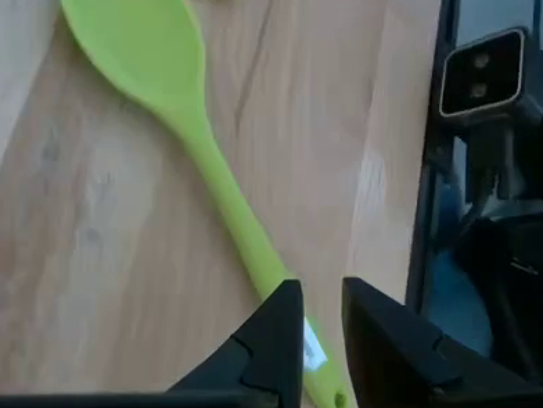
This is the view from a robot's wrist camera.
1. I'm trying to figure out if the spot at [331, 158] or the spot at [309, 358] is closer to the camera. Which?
spot at [309, 358]
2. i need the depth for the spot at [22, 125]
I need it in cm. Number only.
13.7
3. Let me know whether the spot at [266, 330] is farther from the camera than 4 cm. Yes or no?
yes
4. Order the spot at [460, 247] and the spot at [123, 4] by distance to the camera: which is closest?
spot at [123, 4]
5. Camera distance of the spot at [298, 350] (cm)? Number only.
7.6
